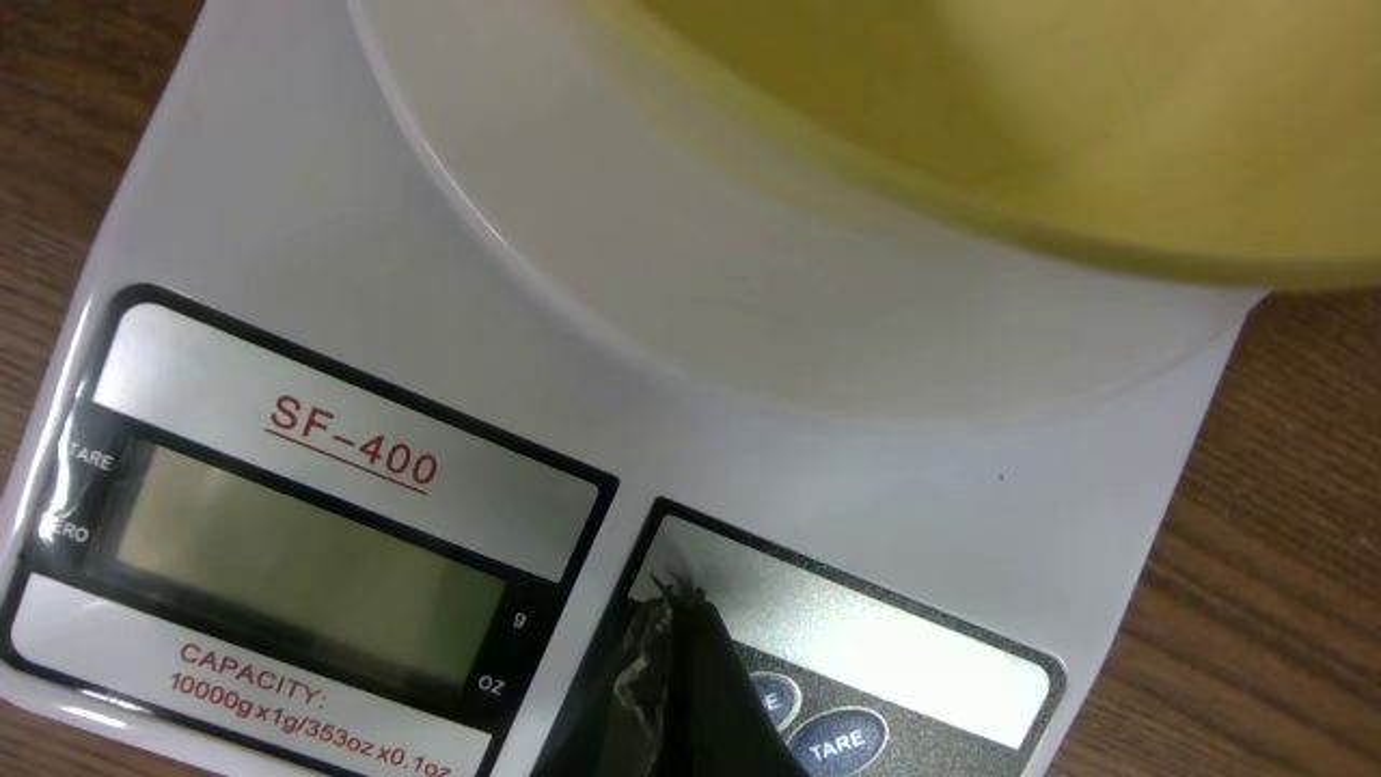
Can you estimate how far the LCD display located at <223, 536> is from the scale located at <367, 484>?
~2 cm.
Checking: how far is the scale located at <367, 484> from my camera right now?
~9 cm.
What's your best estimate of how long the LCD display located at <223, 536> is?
~5 cm.
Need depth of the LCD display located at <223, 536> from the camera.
~9 cm.
